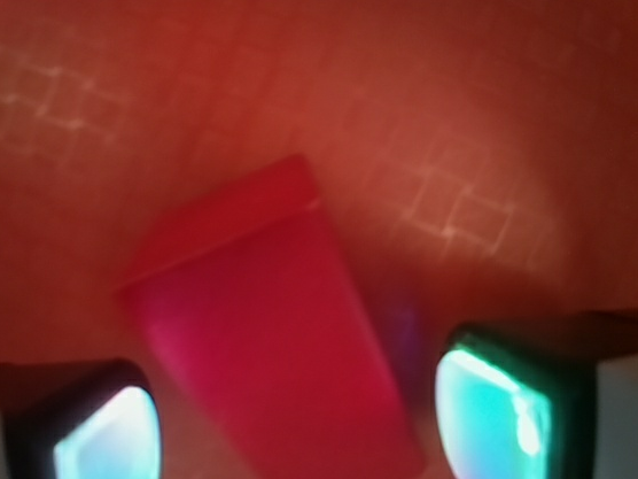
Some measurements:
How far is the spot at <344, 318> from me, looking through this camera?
5.8 centimetres

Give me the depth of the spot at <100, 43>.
7.2 centimetres

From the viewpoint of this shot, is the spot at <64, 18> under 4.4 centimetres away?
no

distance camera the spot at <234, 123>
7.3 centimetres

